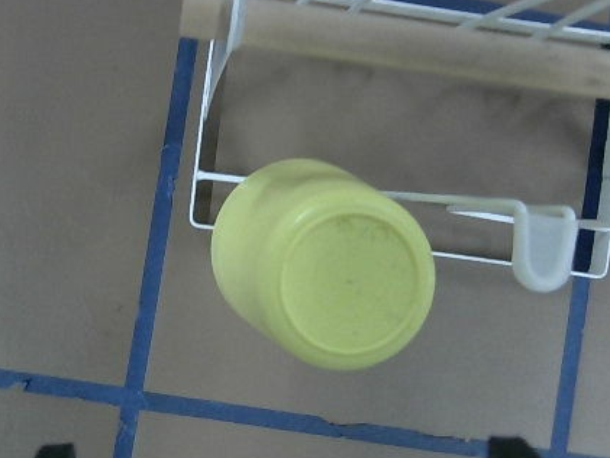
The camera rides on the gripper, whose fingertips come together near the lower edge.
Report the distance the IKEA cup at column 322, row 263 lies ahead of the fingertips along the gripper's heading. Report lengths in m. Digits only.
0.049
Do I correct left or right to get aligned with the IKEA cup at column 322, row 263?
right
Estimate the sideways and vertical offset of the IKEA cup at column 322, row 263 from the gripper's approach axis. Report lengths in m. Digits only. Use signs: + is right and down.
0.017, -0.037
